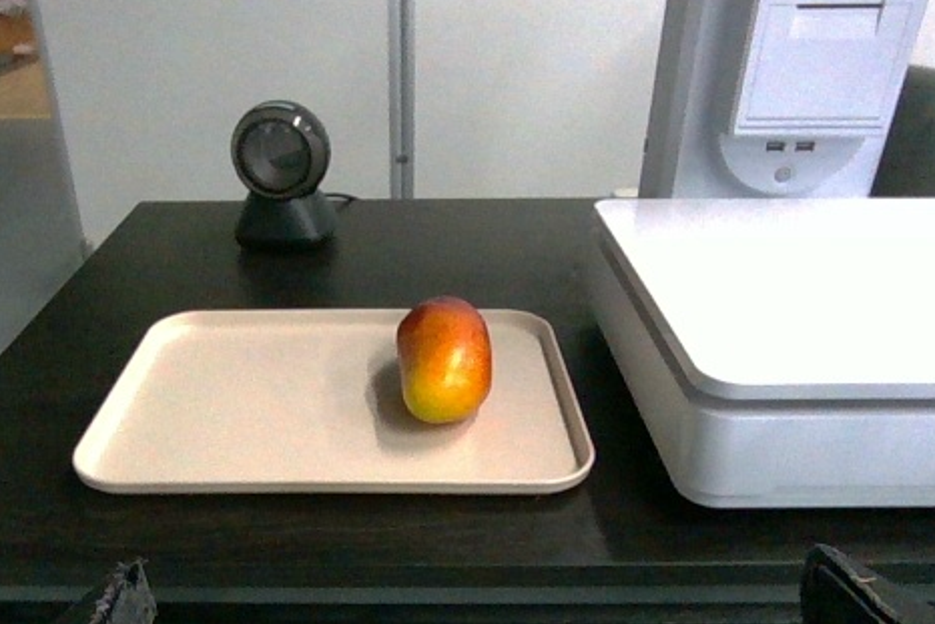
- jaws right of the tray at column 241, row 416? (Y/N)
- Y
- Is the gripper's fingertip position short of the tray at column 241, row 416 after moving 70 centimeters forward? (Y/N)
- N
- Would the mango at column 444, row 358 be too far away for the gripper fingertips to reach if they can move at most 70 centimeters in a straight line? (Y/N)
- N
